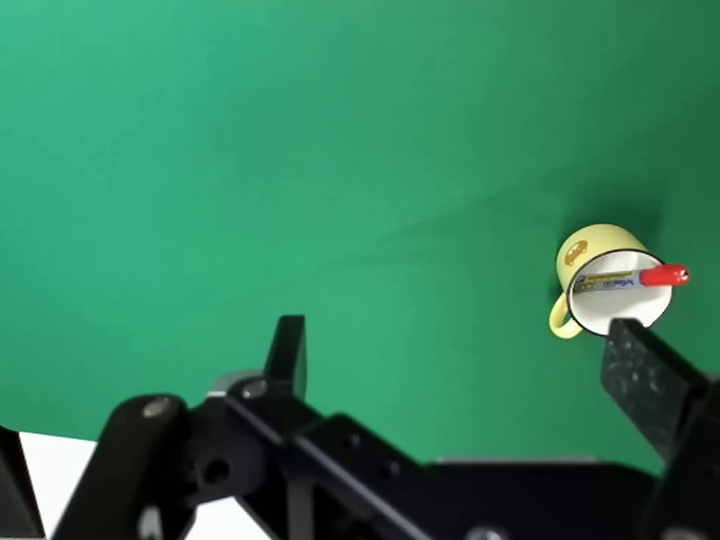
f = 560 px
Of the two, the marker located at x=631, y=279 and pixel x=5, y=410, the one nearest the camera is the marker located at x=631, y=279.
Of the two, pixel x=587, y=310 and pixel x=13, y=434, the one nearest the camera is pixel x=587, y=310.
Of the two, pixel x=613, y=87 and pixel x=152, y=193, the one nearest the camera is pixel x=613, y=87.
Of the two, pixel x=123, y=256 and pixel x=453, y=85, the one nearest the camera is pixel x=453, y=85.
